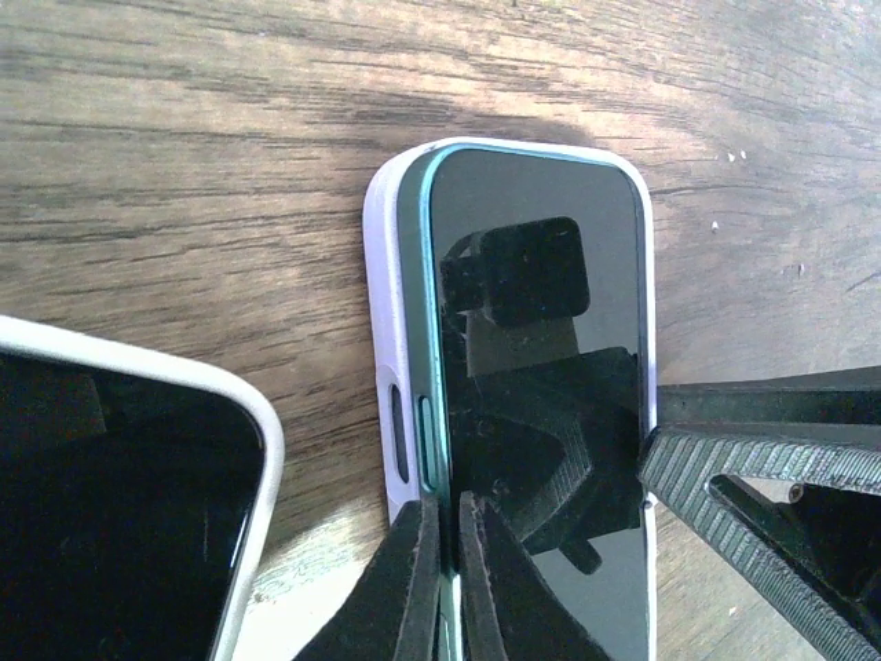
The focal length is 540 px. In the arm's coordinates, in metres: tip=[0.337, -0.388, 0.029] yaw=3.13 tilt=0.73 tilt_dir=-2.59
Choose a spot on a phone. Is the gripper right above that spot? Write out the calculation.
Phone: at (510, 248)
Where the gripper would land: (448, 531)
Error right in the image ≈ 0.015 m
Error up in the image ≈ 0.050 m
Image right, in the arm's axes = (cos(yaw), sin(yaw)) = (cos(3.13), sin(3.13)) = (-1.000, 0.012)
Image up, in the arm's axes = (-sin(yaw), cos(yaw)) = (-0.012, -1.000)
Move = error right × image right + error up × image up = 0.015 × (-1.000, 0.012) + 0.050 × (-0.012, -1.000) = (-0.016, -0.050) m
New position = tip + move = (0.337, -0.388) + (-0.016, -0.050) = (0.321, -0.438) m
Length of the move = √((-0.016)² + (-0.050)²) = 0.052 m
Lined up (within 0.02 m)? 0.052 ≥ 0.02, so no
